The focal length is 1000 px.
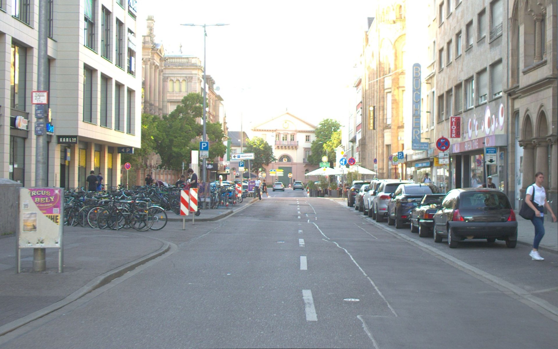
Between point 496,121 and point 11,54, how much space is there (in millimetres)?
23130

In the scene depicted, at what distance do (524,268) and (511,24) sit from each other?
2750 cm

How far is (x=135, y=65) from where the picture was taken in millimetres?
71600

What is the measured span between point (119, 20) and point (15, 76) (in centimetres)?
2088

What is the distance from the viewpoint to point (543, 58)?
125 feet

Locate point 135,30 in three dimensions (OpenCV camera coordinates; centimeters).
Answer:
(-1019, -1004, 7162)

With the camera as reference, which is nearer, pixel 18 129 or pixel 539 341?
pixel 539 341

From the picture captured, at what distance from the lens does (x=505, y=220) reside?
22893 mm

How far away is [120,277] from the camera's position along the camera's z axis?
15.5m

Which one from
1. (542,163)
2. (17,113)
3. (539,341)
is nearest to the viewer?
(539,341)

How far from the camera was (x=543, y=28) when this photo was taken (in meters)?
38.1

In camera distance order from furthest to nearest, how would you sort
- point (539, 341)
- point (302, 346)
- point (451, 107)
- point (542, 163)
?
point (451, 107), point (542, 163), point (539, 341), point (302, 346)

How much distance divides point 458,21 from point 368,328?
51.3 m

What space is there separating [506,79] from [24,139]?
23.6 m

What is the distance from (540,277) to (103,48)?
47784 millimetres

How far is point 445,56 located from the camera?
213 feet

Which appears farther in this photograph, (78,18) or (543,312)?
(78,18)

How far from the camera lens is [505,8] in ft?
153

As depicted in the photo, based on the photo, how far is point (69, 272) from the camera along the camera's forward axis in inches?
582

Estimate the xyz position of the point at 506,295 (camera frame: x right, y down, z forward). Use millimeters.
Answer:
(3494, 1874, 15130)

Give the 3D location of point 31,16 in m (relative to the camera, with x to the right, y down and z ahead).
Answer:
(-12.73, -7.93, 51.53)

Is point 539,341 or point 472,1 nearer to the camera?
point 539,341

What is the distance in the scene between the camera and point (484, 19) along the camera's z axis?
167ft
